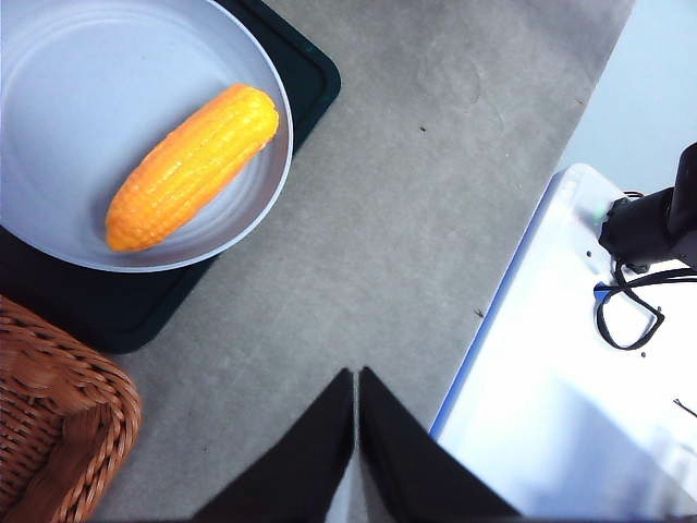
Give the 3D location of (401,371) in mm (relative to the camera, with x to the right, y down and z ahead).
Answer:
(34, 84, 381)

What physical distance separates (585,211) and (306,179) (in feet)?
0.904

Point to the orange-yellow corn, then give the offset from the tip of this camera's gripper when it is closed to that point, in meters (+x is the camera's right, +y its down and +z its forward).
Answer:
[193,163], offset (-0.101, -0.090, 0.180)

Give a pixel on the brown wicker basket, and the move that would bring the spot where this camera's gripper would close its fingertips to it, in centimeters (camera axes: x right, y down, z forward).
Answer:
(54,414), offset (-17.4, 5.8, 16.2)

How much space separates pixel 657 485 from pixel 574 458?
9.6cm

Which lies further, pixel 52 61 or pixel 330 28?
pixel 330 28

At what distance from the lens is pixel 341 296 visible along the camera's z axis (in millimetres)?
375

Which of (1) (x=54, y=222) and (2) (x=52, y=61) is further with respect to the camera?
(2) (x=52, y=61)

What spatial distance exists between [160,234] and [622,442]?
0.417m

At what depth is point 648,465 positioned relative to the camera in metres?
0.443

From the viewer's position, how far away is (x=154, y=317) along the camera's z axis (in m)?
0.322

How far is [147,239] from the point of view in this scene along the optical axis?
0.973ft

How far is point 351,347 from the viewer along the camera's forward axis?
0.370 metres

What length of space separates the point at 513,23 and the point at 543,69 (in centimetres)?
5.4

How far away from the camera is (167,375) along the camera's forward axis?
1.057 feet

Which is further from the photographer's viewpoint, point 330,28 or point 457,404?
point 330,28

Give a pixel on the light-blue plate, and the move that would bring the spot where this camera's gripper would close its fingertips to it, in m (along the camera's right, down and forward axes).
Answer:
(65, 98), offset (-0.190, -0.136, 0.200)

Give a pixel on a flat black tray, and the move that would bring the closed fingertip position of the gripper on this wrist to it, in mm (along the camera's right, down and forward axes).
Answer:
(132, 311), offset (-145, 2, 196)

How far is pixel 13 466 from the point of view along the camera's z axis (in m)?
0.274

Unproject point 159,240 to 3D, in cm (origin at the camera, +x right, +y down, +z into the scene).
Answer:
(-12.0, -1.3, 30.3)

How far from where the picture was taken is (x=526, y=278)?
438 mm
